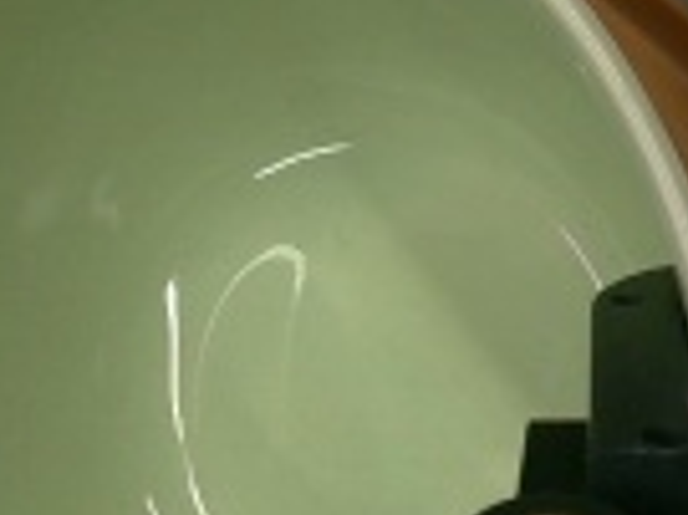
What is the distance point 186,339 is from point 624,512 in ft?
0.327

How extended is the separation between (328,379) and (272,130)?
0.035 m

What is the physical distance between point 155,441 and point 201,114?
4.9 centimetres

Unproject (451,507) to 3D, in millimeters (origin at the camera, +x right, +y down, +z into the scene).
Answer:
(15, 34, 151)

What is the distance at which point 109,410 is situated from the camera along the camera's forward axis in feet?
0.534

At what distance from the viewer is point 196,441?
166mm

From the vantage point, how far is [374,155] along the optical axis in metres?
0.147

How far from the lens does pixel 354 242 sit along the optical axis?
154 mm

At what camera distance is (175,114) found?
0.143 meters

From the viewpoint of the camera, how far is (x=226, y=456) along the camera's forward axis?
165mm

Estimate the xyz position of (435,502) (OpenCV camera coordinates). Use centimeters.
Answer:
(1.3, 3.3, 15.2)

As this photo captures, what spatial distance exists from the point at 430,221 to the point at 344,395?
1.12 inches

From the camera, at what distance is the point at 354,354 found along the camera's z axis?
15.6cm

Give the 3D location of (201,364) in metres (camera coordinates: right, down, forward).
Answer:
(-0.019, 0.015, 0.164)

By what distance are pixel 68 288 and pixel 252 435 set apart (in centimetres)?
3.1

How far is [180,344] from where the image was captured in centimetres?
16.4

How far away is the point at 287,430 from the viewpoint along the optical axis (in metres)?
0.162
